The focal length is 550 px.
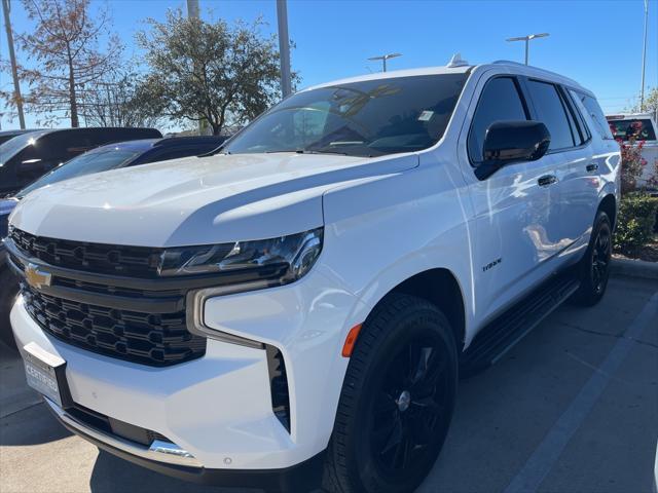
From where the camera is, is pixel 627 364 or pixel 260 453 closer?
pixel 260 453

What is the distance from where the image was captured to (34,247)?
7.24ft

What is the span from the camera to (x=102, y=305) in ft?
6.31

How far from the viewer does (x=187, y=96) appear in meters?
14.1

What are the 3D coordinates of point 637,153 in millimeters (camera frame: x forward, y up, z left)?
(8062, 1369, -4545)

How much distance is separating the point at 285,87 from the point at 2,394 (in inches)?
297

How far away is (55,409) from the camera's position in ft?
7.58

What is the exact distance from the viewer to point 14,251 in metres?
2.47

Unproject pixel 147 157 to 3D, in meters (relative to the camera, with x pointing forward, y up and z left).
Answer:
(5.09, 0.83, 1.68)

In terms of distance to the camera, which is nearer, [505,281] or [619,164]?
[505,281]

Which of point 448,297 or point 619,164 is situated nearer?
point 448,297

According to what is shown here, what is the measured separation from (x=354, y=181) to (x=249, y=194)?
0.47 m

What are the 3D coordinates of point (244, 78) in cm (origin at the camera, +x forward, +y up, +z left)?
(1416, 434, 219)

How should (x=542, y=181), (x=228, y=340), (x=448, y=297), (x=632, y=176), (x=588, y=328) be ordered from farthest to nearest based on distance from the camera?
(x=632, y=176) → (x=588, y=328) → (x=542, y=181) → (x=448, y=297) → (x=228, y=340)

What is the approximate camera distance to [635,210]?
667 centimetres

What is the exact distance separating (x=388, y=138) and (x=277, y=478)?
1.81 m

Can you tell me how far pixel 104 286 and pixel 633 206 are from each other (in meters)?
6.58

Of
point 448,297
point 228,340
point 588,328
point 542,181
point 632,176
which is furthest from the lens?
point 632,176

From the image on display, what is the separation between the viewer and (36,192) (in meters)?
2.53

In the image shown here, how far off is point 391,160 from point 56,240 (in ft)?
4.65

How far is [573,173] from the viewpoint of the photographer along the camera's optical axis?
13.4ft

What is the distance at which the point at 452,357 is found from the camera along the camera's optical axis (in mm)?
2602

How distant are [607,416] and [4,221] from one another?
4314 mm
